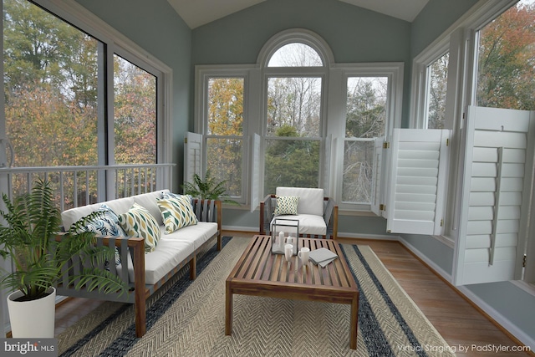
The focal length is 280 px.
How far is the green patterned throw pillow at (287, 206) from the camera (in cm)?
372.1
